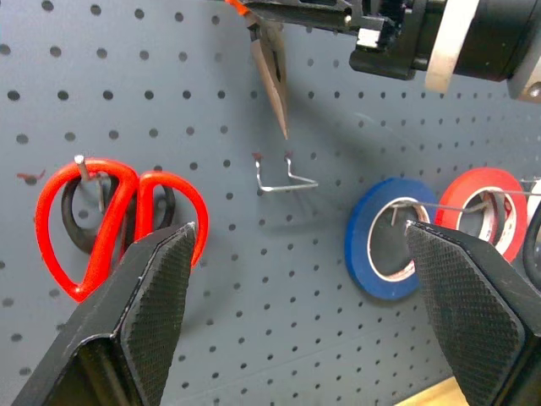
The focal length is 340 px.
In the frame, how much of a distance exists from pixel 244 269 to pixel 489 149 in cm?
28.9

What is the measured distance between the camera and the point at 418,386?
37.6cm

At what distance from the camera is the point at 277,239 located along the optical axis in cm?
27.0

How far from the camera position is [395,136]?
29.8cm

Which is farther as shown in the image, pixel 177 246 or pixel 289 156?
pixel 289 156

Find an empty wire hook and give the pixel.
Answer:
[284,173]

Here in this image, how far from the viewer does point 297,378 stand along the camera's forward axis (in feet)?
1.002

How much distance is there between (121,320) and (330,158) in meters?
0.236

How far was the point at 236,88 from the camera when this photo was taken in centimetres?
23.4

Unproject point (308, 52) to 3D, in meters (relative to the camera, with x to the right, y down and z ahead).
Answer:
(0.029, -0.116, 0.252)

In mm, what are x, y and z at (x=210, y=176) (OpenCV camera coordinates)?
(-42, -20, 239)

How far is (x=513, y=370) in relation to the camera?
0.061 metres

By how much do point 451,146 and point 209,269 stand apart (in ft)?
0.859

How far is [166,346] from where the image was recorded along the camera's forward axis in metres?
0.078

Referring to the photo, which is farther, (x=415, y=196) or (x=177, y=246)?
(x=415, y=196)

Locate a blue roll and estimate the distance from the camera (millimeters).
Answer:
[384,237], 310 millimeters

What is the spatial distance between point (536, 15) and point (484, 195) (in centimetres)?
27.1

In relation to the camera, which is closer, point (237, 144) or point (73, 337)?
point (73, 337)

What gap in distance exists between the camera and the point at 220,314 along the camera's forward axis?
0.262m
